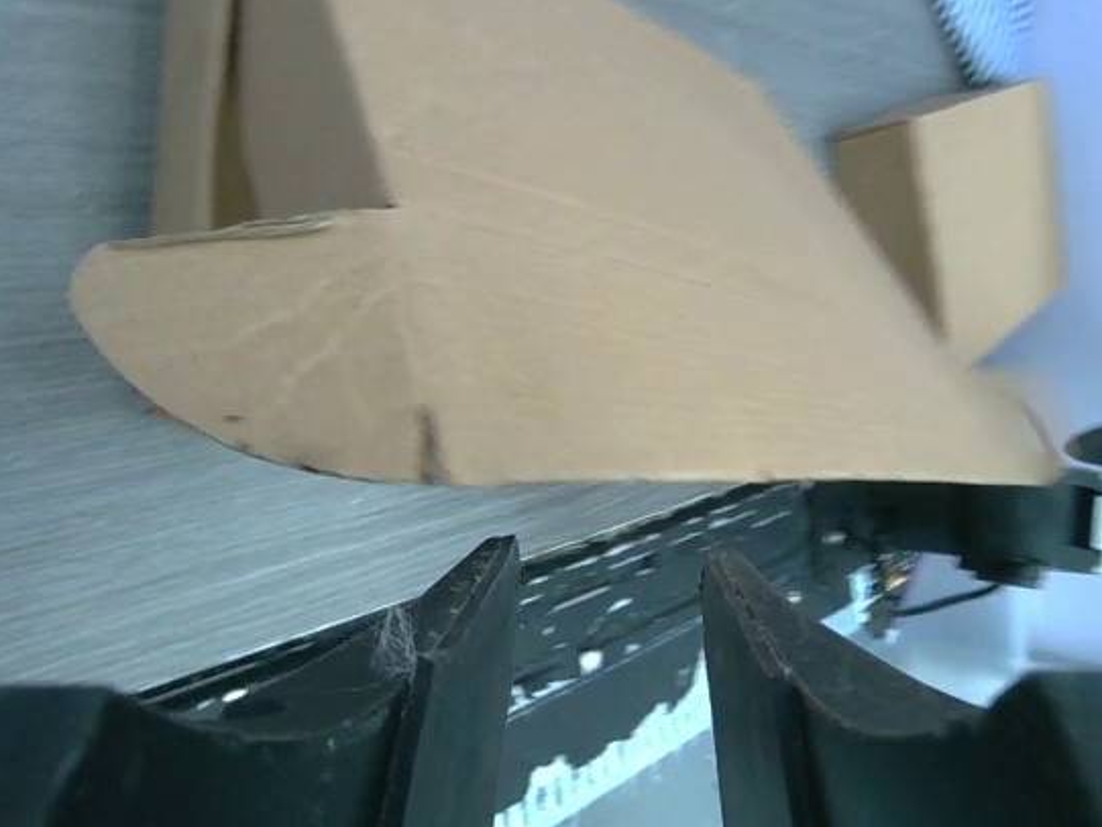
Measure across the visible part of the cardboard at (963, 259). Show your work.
True span ≈ 18.5 cm
Opposite edges: (936, 100), (981, 357)
Apparent span = √((981 − 936)² + (357 − 100)²) = 261 px
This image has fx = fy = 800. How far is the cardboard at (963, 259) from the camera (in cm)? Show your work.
Depth = focal length × true span ÷ apparent span = 800 × 18.5 ÷ 261 = 56.7 cm
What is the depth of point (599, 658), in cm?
41.9
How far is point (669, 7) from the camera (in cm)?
44.0
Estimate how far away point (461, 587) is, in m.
0.116
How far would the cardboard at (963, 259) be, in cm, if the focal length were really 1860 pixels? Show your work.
Depth = focal length × true span ÷ apparent span = 1860 × 18.5 ÷ 261 = 131.8 cm
